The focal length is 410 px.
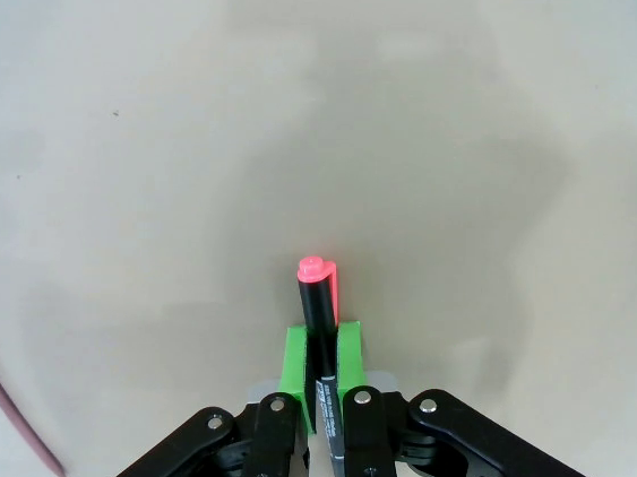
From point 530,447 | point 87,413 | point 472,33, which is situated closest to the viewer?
point 530,447

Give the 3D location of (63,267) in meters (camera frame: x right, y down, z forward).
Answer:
(-0.108, 0.012, 0.151)

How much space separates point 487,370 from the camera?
16.4 centimetres

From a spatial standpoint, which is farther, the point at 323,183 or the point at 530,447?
the point at 323,183

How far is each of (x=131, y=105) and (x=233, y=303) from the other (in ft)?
0.269

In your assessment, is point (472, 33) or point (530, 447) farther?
point (472, 33)

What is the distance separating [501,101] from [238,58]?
0.285 feet

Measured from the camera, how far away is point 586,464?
0.196 meters

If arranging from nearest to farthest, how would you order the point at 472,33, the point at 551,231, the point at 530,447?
the point at 530,447
the point at 472,33
the point at 551,231

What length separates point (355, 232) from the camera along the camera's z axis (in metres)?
0.141

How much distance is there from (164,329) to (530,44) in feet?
0.575

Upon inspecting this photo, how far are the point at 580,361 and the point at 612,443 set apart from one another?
0.098 metres

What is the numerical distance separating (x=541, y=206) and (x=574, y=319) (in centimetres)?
5.9

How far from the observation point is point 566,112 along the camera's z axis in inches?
4.77

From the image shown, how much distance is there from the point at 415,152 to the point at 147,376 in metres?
0.150

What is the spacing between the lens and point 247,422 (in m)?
0.104

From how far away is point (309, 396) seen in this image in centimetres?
12.1

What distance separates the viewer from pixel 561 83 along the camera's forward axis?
117mm

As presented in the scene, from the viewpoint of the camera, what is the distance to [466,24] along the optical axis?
0.113m

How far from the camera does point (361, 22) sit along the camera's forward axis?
115 mm

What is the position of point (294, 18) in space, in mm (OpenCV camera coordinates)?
(-7, -68, 115)

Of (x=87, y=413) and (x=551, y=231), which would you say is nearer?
(x=551, y=231)

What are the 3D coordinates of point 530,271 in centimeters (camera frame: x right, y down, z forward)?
(8.2, 1.3, 14.5)
